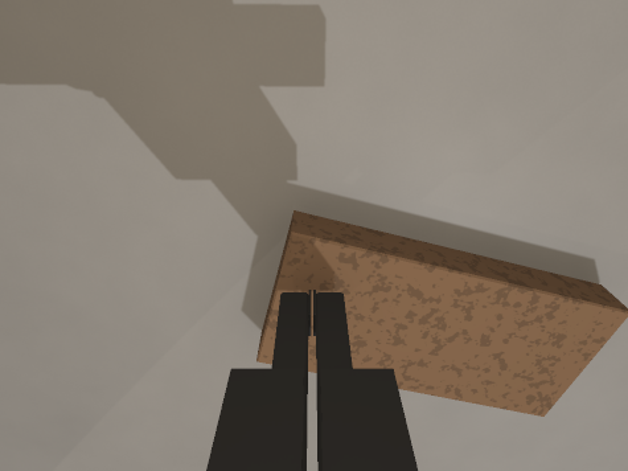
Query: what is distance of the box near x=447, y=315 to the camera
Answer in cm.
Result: 15.7
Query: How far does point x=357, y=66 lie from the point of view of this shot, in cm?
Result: 13.1
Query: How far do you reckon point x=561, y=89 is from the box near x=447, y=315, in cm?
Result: 9.3
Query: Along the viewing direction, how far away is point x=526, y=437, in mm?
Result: 227
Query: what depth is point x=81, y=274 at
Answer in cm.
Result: 17.2
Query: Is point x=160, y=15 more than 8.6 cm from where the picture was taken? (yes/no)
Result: yes
